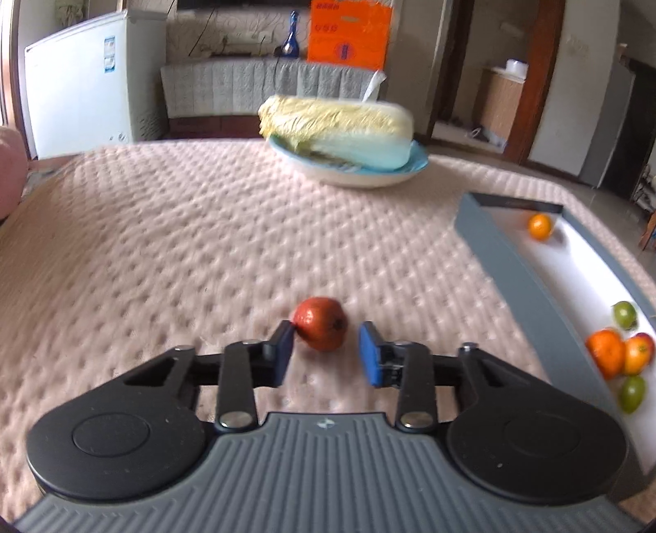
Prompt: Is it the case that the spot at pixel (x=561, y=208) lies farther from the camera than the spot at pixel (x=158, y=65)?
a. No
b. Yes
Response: a.

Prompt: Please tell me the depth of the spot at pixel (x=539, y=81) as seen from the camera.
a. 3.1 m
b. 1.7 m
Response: b.

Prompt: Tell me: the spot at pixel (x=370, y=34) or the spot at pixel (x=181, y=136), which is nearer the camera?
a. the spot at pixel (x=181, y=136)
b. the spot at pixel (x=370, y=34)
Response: b.

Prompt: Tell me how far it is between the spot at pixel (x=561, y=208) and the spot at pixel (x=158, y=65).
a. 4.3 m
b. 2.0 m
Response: b.

